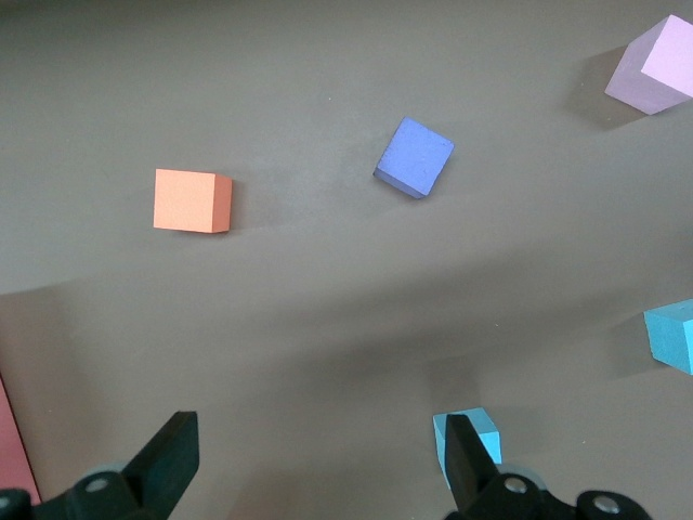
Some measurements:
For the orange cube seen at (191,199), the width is 8 centimetres.
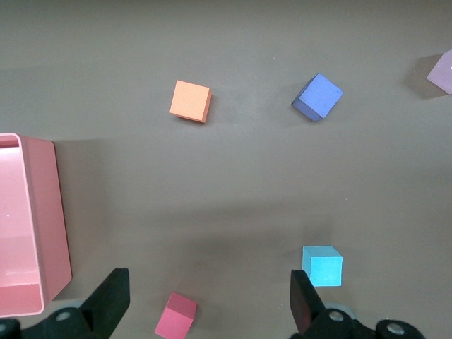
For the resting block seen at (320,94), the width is 6 centimetres.
